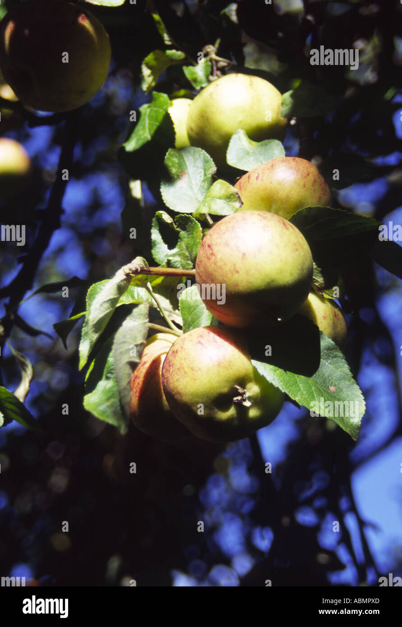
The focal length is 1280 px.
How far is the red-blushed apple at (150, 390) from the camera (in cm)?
83.9
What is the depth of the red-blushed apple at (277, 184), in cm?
83.3
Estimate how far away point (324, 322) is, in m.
0.84
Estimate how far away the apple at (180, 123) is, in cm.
94.9
